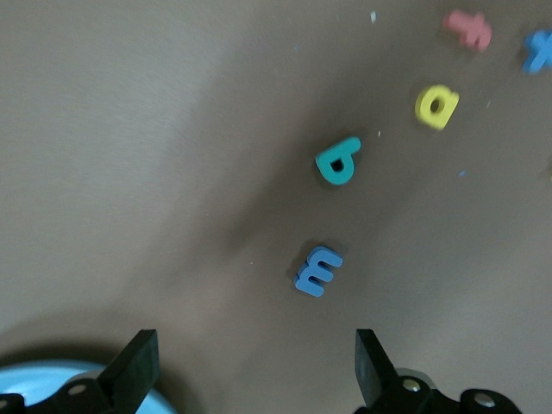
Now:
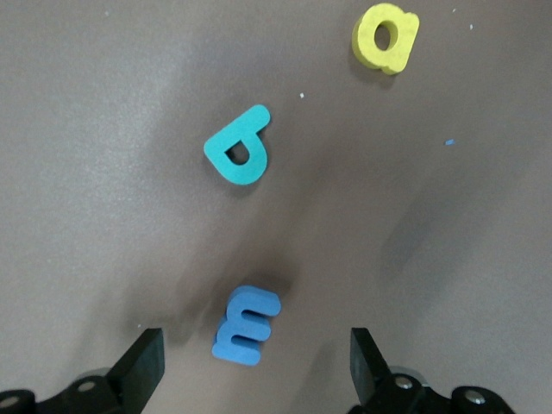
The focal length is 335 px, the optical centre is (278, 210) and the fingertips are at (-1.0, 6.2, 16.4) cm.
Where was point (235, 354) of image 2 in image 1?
[309, 288]
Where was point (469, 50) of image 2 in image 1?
[484, 119]
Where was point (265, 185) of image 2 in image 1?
[349, 187]
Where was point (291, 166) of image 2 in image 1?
[366, 177]
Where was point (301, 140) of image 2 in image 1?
[375, 161]
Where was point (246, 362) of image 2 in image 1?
[314, 294]
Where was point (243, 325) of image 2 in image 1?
[317, 270]
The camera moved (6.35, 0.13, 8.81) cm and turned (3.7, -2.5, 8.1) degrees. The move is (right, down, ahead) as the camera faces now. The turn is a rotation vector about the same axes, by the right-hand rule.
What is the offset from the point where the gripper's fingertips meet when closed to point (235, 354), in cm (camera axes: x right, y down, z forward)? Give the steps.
Same point in image 1: (309, 288)
Lens distortion: small
With the camera's turn undone = (309, 288) rotated by (-3.7, 2.5, -8.1) degrees = (337, 305)
Disparity in x = 337 - 235 = 102 px
Pixels from centre = 337 - 278 = 59 px
Depth = (focal length * move right - pixels from centre * move ahead) / disparity = (335 * 6.35 - 59 * 8.81) / 102 = (2127.25 - 519.79) / 102 = 1607.46 / 102 = 15.8 cm
Right of the camera = (x - centre x) * depth / focal length = (235 - 278) * 15.8 / 335 = -2.0 cm
Down from the camera = (y - centre y) * depth / focal length = (354 - 210) * 15.8 / 335 = 6.8 cm
From the fingertips = (right, down, depth) - fingertips = (-2.0, 6.8, 15.8) - (-1.0, 6.2, 16.4) = (-1.0, 0.6, -0.6) cm
Would closing now pinch that exact spot? yes
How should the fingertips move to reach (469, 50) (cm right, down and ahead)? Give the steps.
Same point in image 1: (484, 119)
Lens distortion: small
With the camera's turn undone = (484, 119) rotated by (-3.7, 2.5, -8.1) degrees = (487, 110)
Disparity in y = 110 - 50 = 60 px
Pixels from centre = 110 - 210 = -100 px
Depth = (focal length * move down - pixels from centre * move ahead) / disparity = (335 * 0.13 - (-100) * 8.81) / 60 = (43.55 - (-881)) / 60 = 924.55 / 60 = 15.4 cm
Right of the camera ≈ 8.9 cm
Down from the camera ≈ -7.5 cm
From the fingertips = (right, down, depth) - fingertips = (8.9, -7.5, 15.4) - (-1.0, 6.2, 16.4) = (9.9, -13.7, -1.0) cm
Would closing now pinch that exact spot? no
